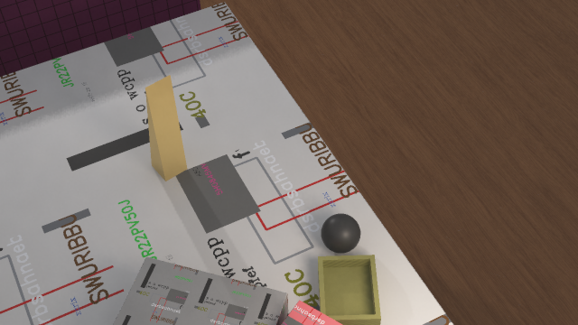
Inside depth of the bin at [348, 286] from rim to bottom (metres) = 0.020 m
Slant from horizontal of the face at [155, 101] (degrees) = 90°
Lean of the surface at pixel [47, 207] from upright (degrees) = 90°
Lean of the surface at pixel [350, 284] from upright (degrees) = 90°
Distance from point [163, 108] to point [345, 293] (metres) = 0.365 m
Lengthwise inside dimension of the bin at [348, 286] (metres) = 0.088 m
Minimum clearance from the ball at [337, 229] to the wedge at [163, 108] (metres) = 0.248 m
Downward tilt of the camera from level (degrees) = 50°
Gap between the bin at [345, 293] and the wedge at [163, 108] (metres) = 0.272 m
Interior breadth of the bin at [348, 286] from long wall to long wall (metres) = 0.066 m
